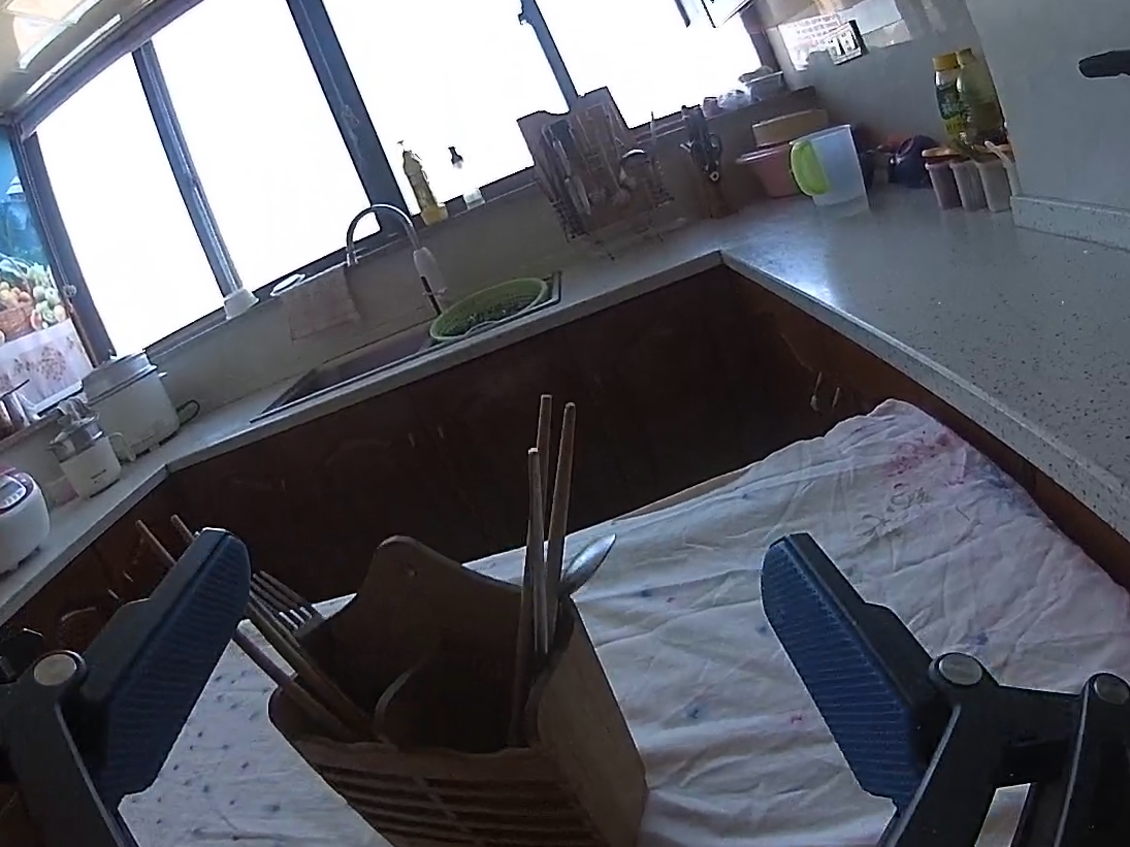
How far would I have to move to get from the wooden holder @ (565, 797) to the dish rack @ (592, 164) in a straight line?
148 centimetres

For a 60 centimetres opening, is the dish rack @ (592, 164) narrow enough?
yes

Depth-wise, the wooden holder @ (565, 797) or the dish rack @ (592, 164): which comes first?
the wooden holder

